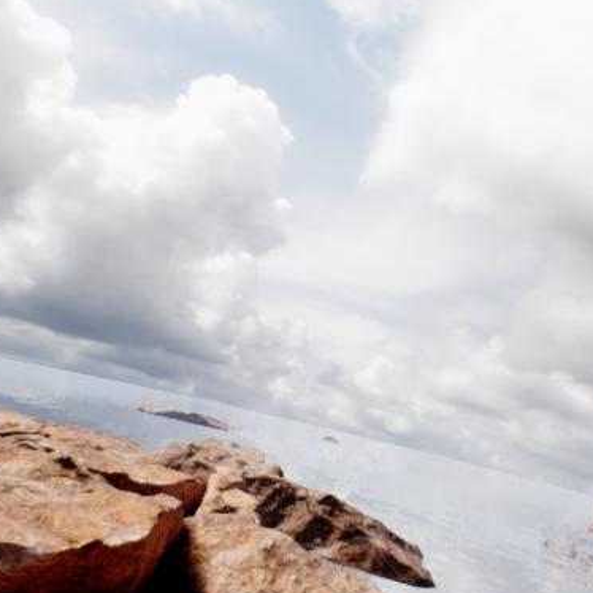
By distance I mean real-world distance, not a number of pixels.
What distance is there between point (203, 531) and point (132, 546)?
79.0ft

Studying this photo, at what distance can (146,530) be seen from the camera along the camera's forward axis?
42506 millimetres

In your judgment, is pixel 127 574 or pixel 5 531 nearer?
pixel 5 531

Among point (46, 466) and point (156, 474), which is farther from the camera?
point (156, 474)

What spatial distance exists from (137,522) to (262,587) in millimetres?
15789

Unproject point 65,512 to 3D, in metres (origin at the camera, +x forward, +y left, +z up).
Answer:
(42.88, 20.58, -19.65)

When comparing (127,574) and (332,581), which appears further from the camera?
(332,581)

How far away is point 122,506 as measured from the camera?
46.2 m

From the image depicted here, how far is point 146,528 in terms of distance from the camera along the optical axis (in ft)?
140

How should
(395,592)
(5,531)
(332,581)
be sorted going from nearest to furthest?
1. (5,531)
2. (332,581)
3. (395,592)

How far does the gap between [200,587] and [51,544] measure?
20.3m

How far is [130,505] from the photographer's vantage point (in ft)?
154

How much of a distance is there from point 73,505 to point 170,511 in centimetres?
934

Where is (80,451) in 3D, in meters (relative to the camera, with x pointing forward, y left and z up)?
(75.46, 33.59, -24.64)

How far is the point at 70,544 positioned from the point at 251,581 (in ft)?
74.4

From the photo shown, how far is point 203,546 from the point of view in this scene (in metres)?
59.3

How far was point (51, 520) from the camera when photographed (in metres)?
40.9

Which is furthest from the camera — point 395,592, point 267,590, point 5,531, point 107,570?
point 395,592

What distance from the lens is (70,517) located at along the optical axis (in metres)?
42.3

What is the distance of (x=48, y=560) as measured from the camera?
33573 millimetres

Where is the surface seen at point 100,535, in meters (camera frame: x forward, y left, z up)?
(39.43, 16.10, -19.92)

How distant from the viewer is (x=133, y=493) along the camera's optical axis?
6377cm

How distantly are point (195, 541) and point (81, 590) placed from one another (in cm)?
2307
